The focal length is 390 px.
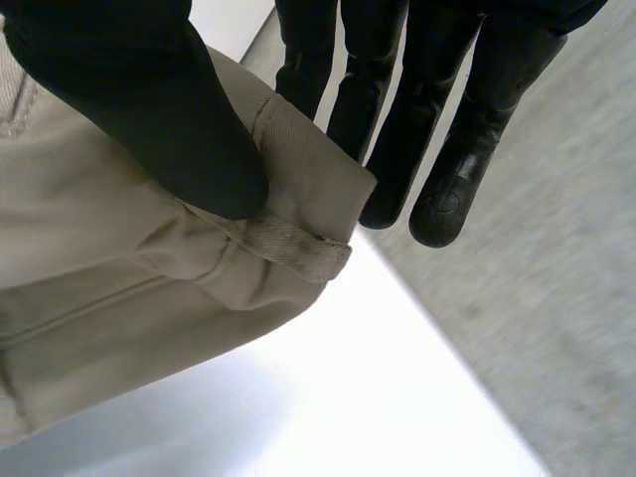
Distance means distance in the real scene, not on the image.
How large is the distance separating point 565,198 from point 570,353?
239 millimetres

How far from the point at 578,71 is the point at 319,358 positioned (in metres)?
0.565

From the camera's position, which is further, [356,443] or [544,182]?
[544,182]

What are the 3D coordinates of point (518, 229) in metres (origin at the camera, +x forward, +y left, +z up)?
(0.636, -0.332, 0.010)

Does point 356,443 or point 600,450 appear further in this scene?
point 600,450

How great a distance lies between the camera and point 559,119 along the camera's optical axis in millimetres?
597

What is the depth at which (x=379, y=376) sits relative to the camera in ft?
1.690

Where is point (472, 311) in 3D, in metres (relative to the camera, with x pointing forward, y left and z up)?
(0.682, -0.276, -0.133)

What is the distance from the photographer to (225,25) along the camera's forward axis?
87.8 centimetres

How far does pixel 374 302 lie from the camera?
2.091 ft

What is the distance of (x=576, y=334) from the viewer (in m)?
0.593

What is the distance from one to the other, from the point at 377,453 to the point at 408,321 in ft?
0.913

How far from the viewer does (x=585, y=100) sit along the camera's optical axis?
1.892 ft

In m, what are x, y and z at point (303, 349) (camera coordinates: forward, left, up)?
(0.464, 0.013, -0.135)

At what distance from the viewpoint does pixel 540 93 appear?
2.001ft

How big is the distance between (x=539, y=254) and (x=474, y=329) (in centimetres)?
16.6

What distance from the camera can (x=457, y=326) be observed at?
0.698m

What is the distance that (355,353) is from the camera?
1.701 ft

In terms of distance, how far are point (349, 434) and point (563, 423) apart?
0.409m

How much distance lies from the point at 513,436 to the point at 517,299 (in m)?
0.221
